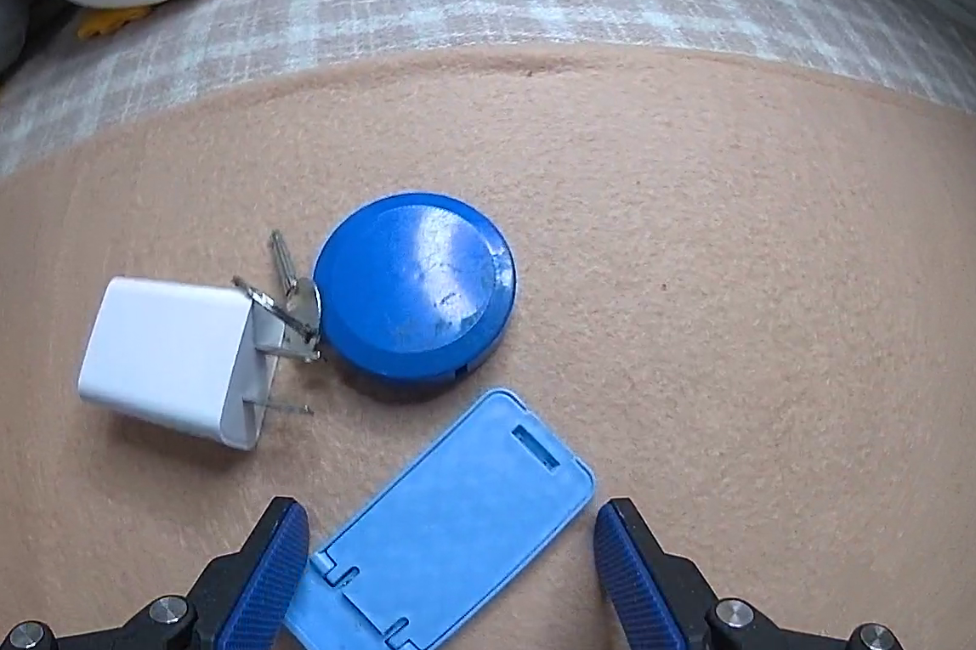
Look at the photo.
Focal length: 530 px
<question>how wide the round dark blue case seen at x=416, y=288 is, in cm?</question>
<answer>4.7 centimetres.</answer>
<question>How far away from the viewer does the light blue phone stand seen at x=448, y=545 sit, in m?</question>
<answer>0.116 metres.</answer>
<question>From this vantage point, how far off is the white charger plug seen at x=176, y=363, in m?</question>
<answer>0.110 metres.</answer>
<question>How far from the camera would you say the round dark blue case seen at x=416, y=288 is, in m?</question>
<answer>0.123 metres.</answer>
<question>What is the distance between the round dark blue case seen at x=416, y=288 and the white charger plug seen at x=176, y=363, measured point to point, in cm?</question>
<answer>5.9 centimetres.</answer>
